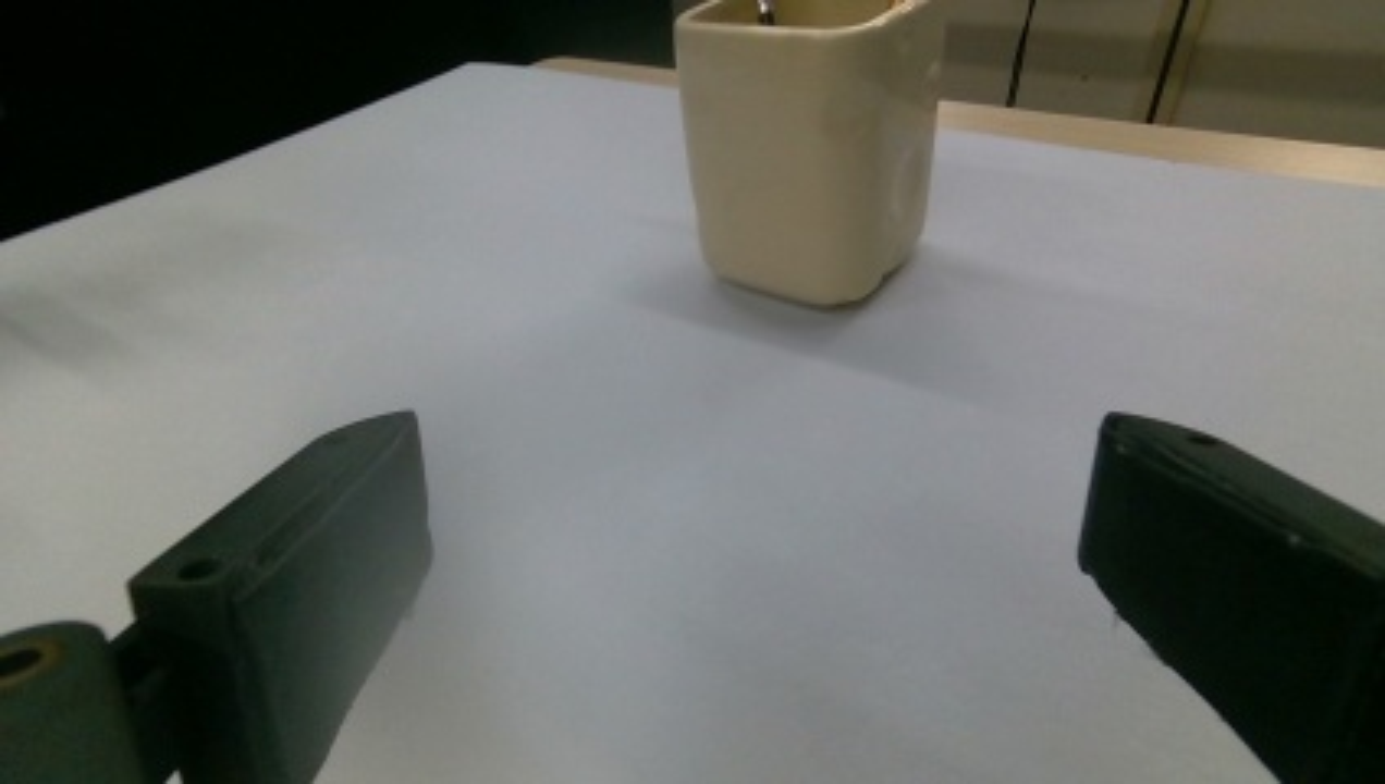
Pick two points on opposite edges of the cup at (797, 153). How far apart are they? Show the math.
Actual size ≈ 9.5 cm
Opposite edges: (687, 153), (929, 153)
Size in pixels = 929 - 687 = 242 px
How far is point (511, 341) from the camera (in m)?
0.31
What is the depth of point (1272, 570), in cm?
6.3
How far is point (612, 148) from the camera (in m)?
0.47
